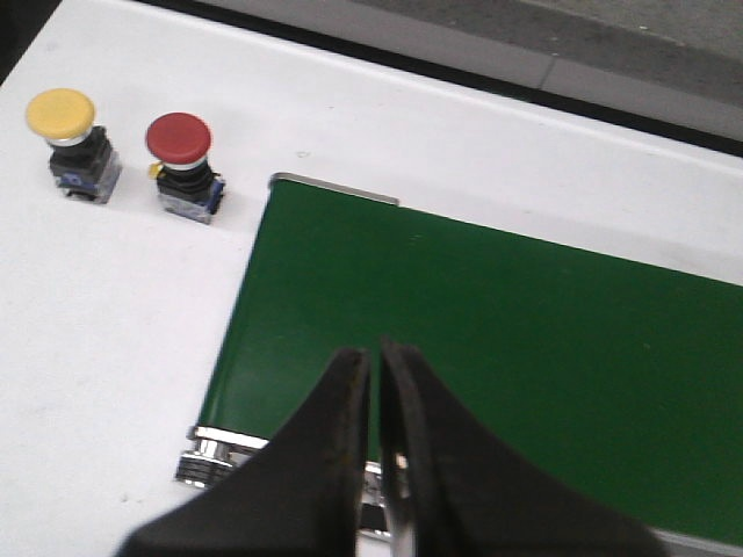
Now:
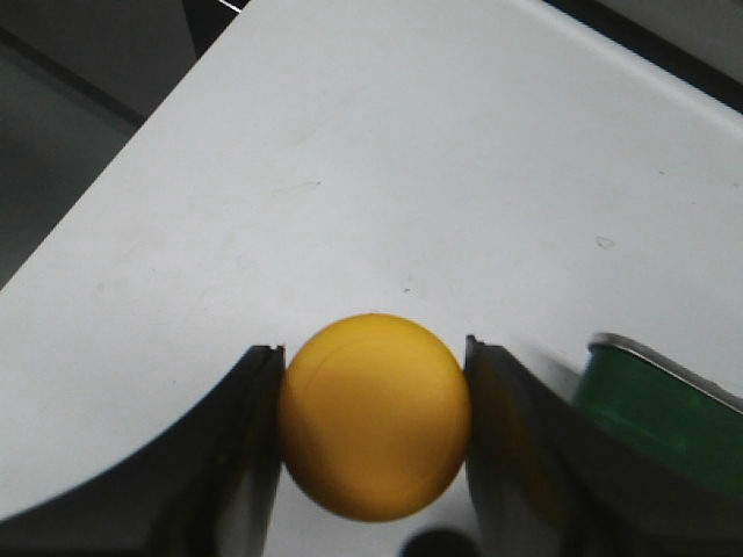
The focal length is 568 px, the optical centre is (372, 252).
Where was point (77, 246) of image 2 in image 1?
out of view
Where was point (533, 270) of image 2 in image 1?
[262, 178]
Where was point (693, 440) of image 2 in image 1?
[330, 212]
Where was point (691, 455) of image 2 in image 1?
[330, 220]
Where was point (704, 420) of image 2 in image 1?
[334, 201]
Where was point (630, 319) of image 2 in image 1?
hidden
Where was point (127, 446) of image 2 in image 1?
out of view
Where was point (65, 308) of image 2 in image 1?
out of view
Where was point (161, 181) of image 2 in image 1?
out of view
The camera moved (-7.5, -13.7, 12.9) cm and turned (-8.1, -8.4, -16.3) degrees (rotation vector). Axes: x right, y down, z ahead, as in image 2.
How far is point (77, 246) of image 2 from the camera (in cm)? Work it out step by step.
Match in image 1: out of view, so can't triangulate
Estimated depth ≈ 27.0 cm
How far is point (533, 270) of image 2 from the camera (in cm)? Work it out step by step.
Match in image 1: (262, 178)
Lens distortion: small
Corrected for the turn = (262, 178) rotated by (8.1, 8.4, 16.3) degrees = (380, 80)
Disparity in y = 80 - 270 = -190 px
Pixels from centre = 80 - 252 = -172 px
Depth = (focal length · move down - pixels from centre · move ahead) / disparity = (568 · (-13.7) - (-172) · 12.9) / (-190) = (-7781.6 - (-2218.8)) / (-190) = -5562.8 / (-190) = 29.3 cm
